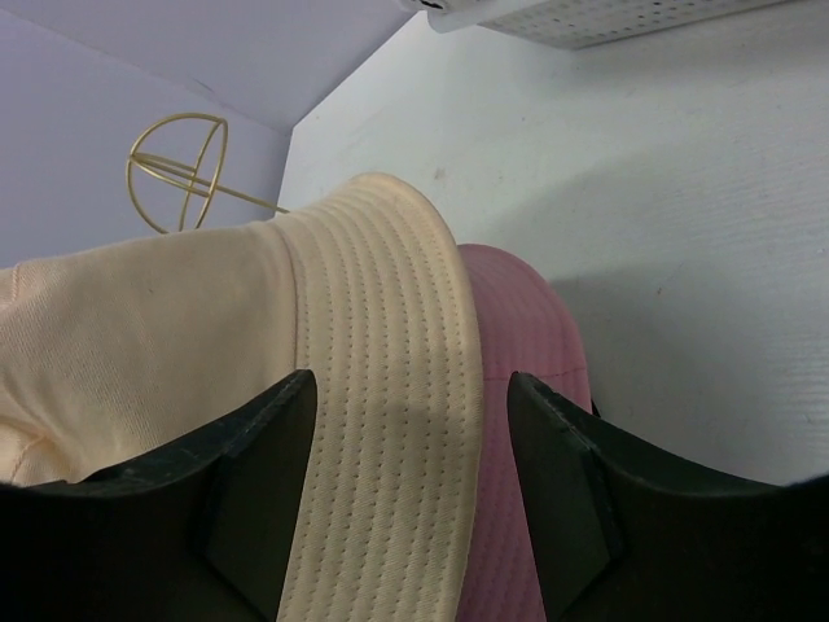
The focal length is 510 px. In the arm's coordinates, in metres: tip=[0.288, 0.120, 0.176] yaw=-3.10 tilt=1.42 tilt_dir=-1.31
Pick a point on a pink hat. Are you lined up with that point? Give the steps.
Pink hat: pixel (527, 329)
Where the gripper would land if lowered vertically: (453, 384)
Offset right in the image ≈ -0.015 m, ignoring height (the point only appears right of the landing spot because of the viewpoint)
Offset up in the image ≈ 0.038 m
Image right, in the arm's axes = (cos(yaw), sin(yaw)) = (cos(-3.10), sin(-3.10)) = (-0.999, -0.042)
Image up, in the arm's axes = (-sin(yaw), cos(yaw)) = (0.042, -0.999)
Move = offset right * image right + offset up * image up = -0.015 * (-0.999, -0.042) + 0.038 * (0.042, -0.999) = (0.017, -0.037) m
Goal = tip + move = (0.288, 0.120) + (0.017, -0.037) = (0.305, 0.083) m
Distance to move = sqrt(0.017^2 + (-0.037)^2) = 0.041 m
Lined up (within 0.02 m)? 0.041 >= 0.02, so no
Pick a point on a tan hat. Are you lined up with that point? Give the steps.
Tan hat: pixel (134, 342)
Where the gripper would land if lowered vertically: (453, 384)
Offset right in the image ≈ -0.057 m
Offset up in the image ≈ 0.011 m
Image right, in the arm's axes = (cos(yaw), sin(yaw)) = (cos(-3.10), sin(-3.10)) = (-0.999, -0.042)
Image up, in the arm's axes = (-sin(yaw), cos(yaw)) = (0.042, -0.999)
Move = offset right * image right + offset up * image up = -0.057 * (-0.999, -0.042) + 0.011 * (0.042, -0.999) = (0.057, -0.009) m
Goal = tip + move = (0.288, 0.120) + (0.057, -0.009) = (0.345, 0.111) m
Distance to move = sqrt(0.057^2 + (-0.009)^2) = 0.058 m
Lined up (within 0.02 m)? 0.058 >= 0.02, so no
